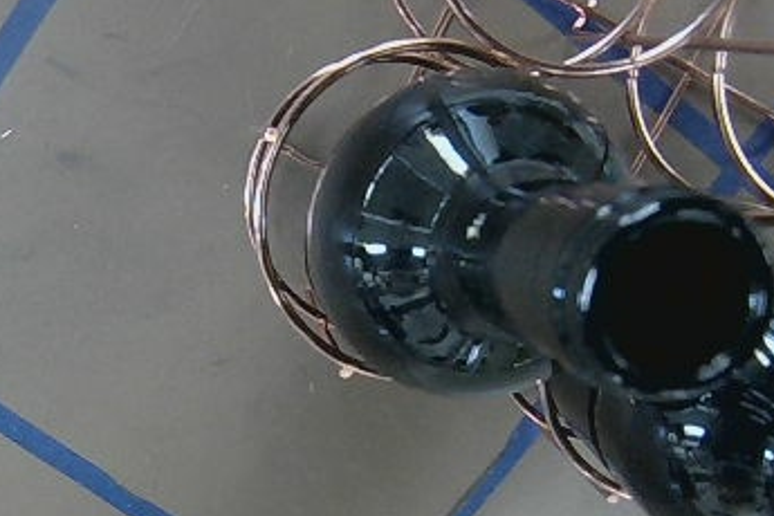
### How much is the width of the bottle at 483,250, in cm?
7.5

